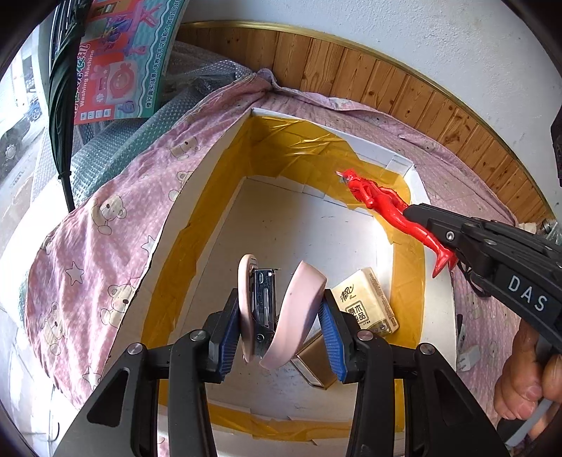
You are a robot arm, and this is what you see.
- At what distance from the camera does the pink stapler seen at 296,316 appear? In cm, please. Number only.
= 10
- At what distance from the camera does point 313,110 appear? In cm, please. Number only.
= 50
- At what distance from the camera does point 234,234 appear? In cm, please. Number only.
= 27
- At what distance from the camera does point 229,229 appear? In cm, please. Number only.
= 27
- At what distance from the camera does point 187,127 appear? In cm, please. Number only.
= 38
- At what distance from the camera does point 449,294 appear? In cm, please. Number only.
= 13
